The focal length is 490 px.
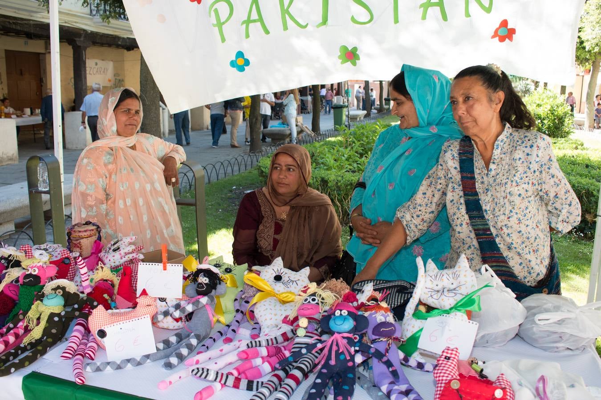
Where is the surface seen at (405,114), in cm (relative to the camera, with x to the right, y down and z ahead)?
(52, -42, 242)

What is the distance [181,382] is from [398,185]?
4.50 feet

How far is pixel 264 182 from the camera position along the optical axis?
792 centimetres

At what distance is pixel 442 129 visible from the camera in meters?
2.34

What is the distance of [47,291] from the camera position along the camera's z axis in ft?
5.94

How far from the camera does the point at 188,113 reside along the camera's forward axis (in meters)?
12.7

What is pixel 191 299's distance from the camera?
73.0 inches

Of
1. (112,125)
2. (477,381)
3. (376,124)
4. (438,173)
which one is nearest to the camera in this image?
(477,381)

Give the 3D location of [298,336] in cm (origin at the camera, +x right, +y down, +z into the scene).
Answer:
(-1, 44, 160)

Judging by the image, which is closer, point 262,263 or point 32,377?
point 32,377

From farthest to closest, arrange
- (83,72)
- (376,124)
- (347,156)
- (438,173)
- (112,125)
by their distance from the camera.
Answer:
(83,72), (376,124), (347,156), (112,125), (438,173)

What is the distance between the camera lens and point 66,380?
5.01 ft

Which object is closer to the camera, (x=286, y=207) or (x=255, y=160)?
(x=286, y=207)

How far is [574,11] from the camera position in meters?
2.00

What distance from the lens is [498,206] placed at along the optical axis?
1854 millimetres

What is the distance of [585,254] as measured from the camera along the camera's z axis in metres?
5.24

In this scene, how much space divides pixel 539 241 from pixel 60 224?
244 centimetres

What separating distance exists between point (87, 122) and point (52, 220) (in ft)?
30.8

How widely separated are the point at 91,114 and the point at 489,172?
1064 cm

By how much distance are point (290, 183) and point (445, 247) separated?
945 mm

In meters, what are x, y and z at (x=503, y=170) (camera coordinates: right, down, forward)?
(0.77, -0.11, 1.85)

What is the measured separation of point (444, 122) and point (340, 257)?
3.54 feet

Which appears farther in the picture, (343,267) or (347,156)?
(347,156)
